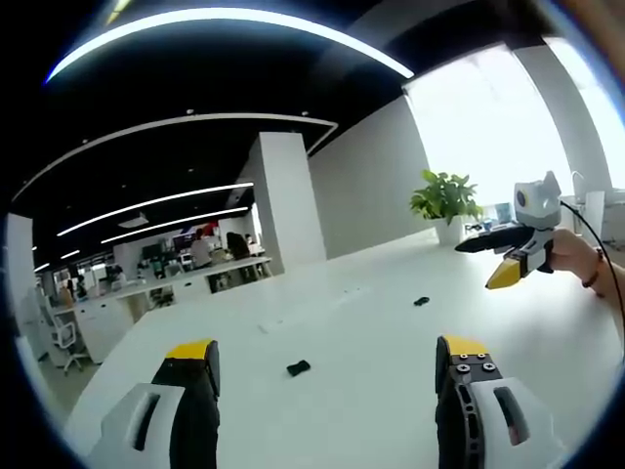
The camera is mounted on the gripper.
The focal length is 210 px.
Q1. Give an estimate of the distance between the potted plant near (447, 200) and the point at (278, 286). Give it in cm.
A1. 76.8cm

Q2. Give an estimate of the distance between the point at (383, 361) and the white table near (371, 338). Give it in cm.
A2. 6.4cm

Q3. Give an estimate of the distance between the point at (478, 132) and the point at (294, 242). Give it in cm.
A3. 272.8cm

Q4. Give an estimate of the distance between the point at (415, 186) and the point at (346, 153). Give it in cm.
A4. 132.7cm

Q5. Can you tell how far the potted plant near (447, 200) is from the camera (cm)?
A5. 73.9cm

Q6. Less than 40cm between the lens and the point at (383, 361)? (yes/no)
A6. yes

